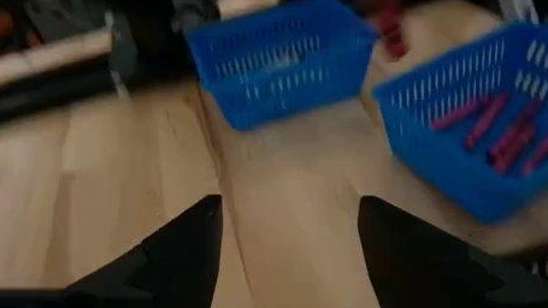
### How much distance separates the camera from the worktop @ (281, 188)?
Roughly 29.5 cm.

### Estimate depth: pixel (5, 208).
Roughly 32.3 cm.

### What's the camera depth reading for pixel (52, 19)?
Roughly 255.8 cm.

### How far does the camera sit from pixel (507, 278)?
Roughly 6.4 cm.

